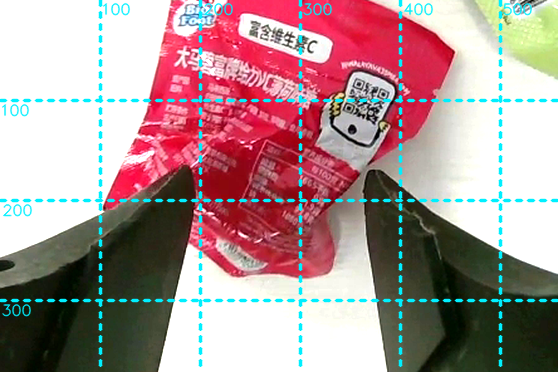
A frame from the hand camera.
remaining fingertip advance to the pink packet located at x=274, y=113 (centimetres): 1.2
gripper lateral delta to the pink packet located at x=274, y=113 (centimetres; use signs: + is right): -0.1
